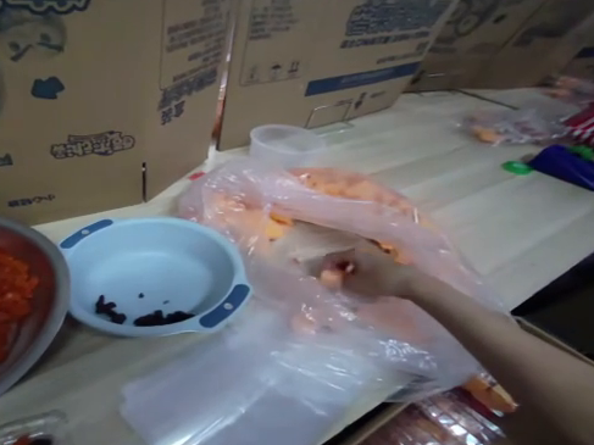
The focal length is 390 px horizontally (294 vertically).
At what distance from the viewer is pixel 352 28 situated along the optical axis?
2.881 ft

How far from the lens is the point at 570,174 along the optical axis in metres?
1.091

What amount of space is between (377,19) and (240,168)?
63.3cm

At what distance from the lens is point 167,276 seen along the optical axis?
506 millimetres

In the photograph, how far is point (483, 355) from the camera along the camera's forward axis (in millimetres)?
397

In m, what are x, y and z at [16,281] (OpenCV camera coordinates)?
(-0.347, 0.098, 0.411)

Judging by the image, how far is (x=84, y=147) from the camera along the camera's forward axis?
1.558ft

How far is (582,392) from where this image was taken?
0.341m

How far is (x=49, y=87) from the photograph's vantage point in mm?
382

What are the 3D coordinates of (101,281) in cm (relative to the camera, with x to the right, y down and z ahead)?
(-26.0, 10.6, 47.1)

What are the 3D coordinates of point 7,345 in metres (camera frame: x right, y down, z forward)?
(-0.329, 0.190, 0.372)

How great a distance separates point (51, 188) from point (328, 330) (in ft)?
1.511

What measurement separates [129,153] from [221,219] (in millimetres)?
190

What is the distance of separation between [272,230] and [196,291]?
0.206 meters

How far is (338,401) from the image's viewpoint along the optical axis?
44.5cm

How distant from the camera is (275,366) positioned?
45.3 centimetres
